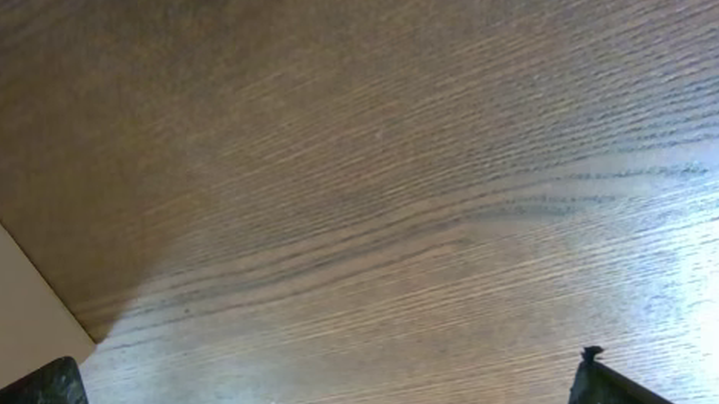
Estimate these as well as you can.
Checking: how far is the spot at <95, 302> from my camera right now (millimetres)?
284 mm

What's the depth of the spot at <35, 352> in this frame (millimetres)?
261 mm

The spot at <363, 349> is how far from the camera (millimetres)?
266 mm

What depth would a depth sensor at the camera report for the spot at <627, 351> (millimetres)?
242 mm

In the actual world, the spot at <485, 265> is how far from the spot at <39, 244> (millimetres)?
247 mm

Between the spot at <35, 352> and the spot at <627, 351>, how far is it (millimetres)?
306 mm

Any idea how far the spot at <363, 349> is from the spot at <95, 302> (millimetres)?
160 mm

Between the spot at <485, 265> and the spot at <39, 244>, which is at greater depth?
the spot at <39, 244>

